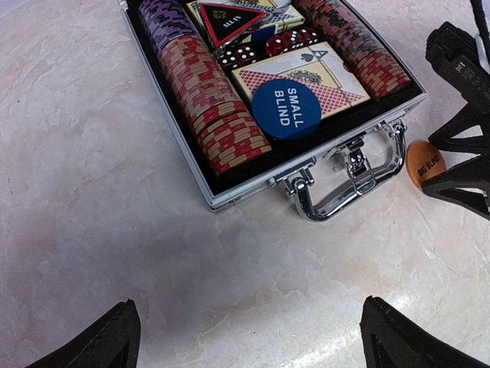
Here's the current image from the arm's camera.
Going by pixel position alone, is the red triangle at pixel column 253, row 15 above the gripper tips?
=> Yep.
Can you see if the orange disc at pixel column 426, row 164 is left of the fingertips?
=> Nope
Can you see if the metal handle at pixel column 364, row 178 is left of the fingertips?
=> Nope
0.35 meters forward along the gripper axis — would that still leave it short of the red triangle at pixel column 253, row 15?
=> Nope
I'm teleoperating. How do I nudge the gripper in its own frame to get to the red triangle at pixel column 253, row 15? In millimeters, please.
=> Go 6 millimeters right, 127 millimeters up and 173 millimeters forward.
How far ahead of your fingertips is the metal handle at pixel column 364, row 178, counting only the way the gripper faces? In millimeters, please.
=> 102 millimeters forward.
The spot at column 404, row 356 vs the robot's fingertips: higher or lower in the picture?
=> In the picture, the spot at column 404, row 356 appears lower than the robot's fingertips.
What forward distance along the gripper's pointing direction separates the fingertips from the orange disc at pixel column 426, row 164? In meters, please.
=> 0.127 meters ahead.
